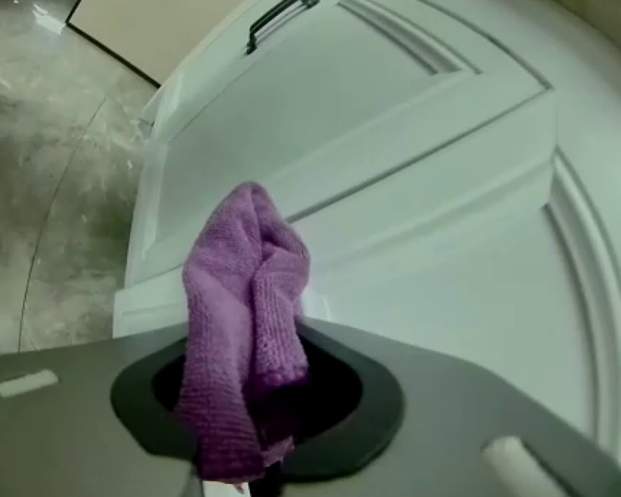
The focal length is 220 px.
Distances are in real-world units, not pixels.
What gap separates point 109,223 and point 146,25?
71.1cm

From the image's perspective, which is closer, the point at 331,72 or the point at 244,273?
the point at 244,273

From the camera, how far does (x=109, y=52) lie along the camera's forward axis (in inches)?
14.66

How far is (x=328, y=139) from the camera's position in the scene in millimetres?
144

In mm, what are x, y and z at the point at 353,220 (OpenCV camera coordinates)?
(24, -16, 124)

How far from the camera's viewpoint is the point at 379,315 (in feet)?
0.38

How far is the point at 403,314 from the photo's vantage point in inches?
4.28

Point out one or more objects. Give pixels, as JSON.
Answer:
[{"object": "cloth", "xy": [241, 320]}]

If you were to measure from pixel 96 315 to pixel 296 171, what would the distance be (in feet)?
1.61

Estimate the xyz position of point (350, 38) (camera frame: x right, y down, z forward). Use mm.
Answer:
(47, -191, 149)

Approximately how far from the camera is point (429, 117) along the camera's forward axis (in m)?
0.11

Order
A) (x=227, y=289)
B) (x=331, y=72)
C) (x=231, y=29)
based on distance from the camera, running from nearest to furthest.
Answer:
(x=227, y=289), (x=331, y=72), (x=231, y=29)

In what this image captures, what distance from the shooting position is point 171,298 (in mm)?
175

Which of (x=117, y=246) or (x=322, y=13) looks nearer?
(x=322, y=13)

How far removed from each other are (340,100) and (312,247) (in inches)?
4.51

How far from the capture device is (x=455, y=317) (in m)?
0.10

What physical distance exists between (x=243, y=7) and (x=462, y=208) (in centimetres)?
64.6

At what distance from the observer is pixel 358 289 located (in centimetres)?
12.1
